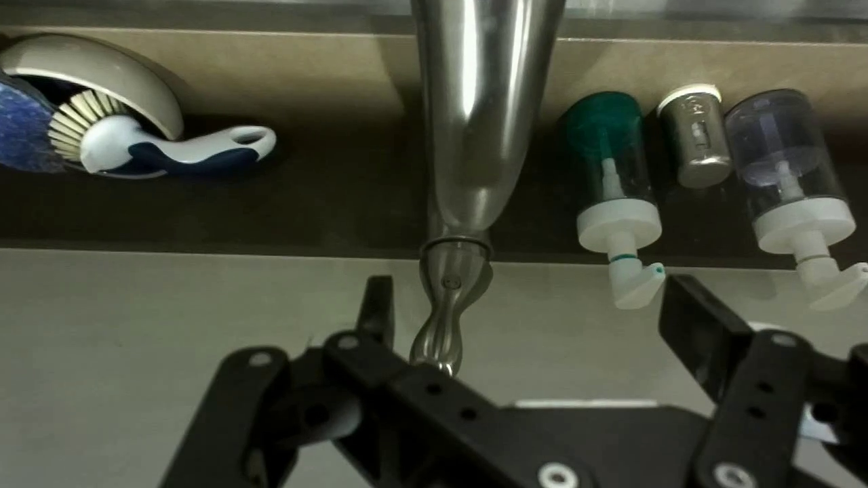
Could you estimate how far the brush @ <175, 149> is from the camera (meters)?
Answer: About 0.390 meters
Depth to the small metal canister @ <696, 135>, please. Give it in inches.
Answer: About 14.5 inches
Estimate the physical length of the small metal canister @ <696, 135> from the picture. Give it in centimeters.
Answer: About 7.9 centimeters
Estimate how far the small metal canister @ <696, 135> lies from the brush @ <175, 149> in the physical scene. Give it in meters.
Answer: About 0.397 meters
